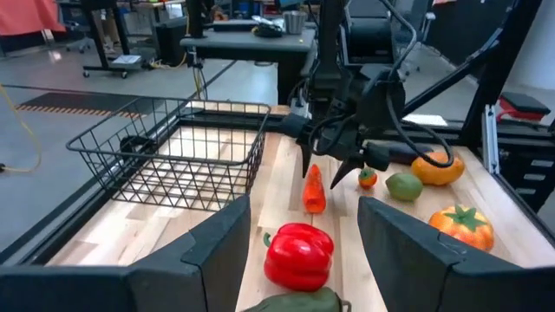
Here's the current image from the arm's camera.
Prompt: In the real world, how wide is the red pepper at column 297, row 263 in millimetres? Reply in plain English.
Response: The red pepper at column 297, row 263: about 78 mm.

